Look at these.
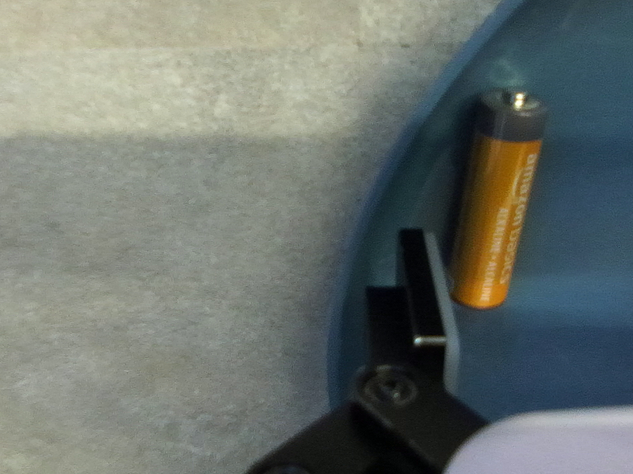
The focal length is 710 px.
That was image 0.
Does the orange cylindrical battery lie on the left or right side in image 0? Right
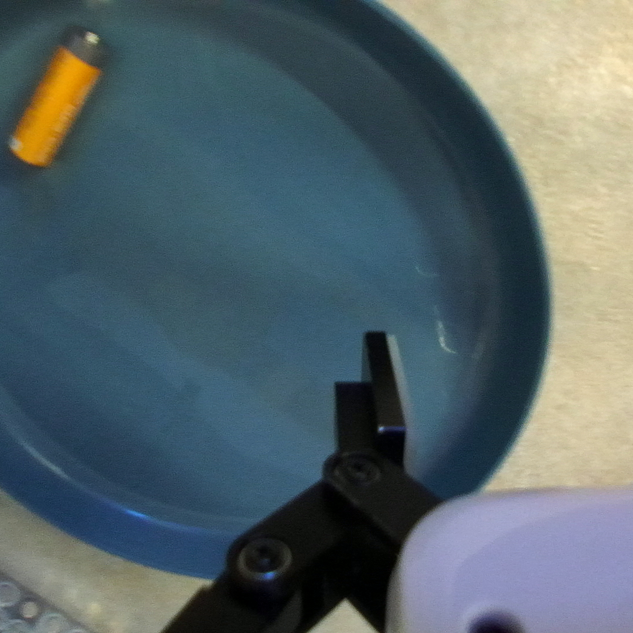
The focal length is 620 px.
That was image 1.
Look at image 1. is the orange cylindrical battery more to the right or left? Left
